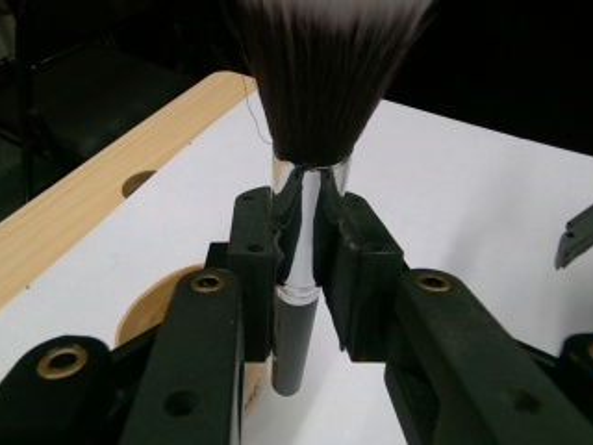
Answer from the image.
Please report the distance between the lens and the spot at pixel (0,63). About 1500 millimeters.
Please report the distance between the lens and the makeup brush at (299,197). About 85 millimeters.
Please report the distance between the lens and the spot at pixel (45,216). About 369 millimeters.
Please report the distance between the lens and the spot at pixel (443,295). About 72 millimeters.
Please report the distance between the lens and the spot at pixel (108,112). About 811 millimeters.
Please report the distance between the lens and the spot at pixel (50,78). About 888 millimeters.
